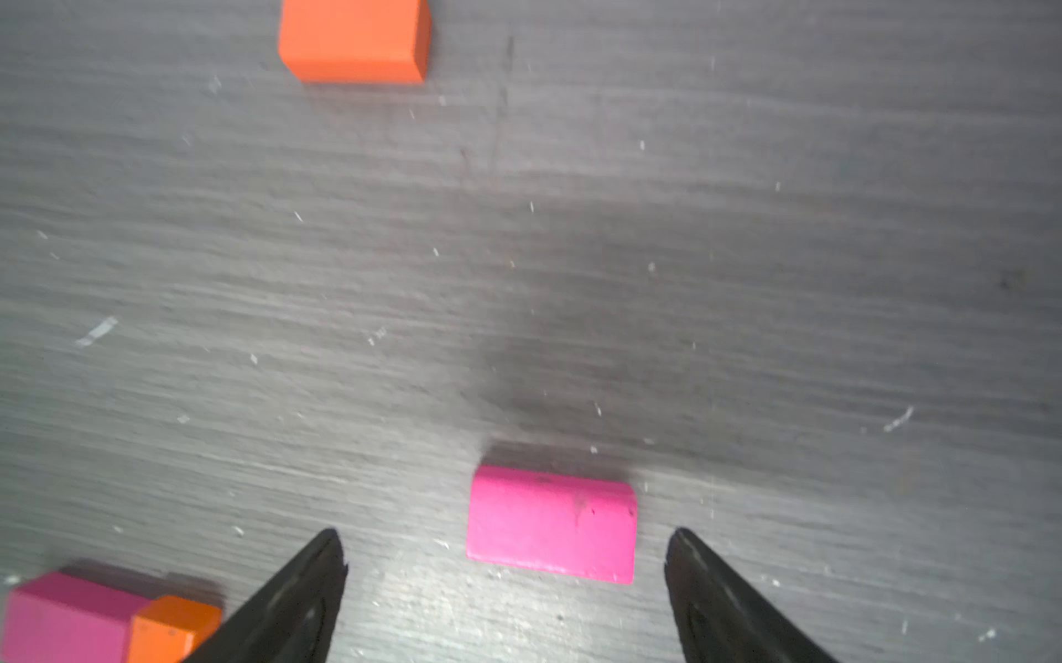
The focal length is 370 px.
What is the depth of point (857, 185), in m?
0.14
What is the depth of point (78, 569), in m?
0.17
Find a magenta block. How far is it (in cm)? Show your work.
Pixel: (551, 523)
Edges: (468, 513), (636, 535)
Apparent size = √((636 − 468)² + (535 − 513)²) = 169 px
Real size ≈ 5.9 cm
Distance = focal length × real size / apparent size = 370 × 5.9 / 169 = 12.9 cm
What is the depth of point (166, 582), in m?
0.16
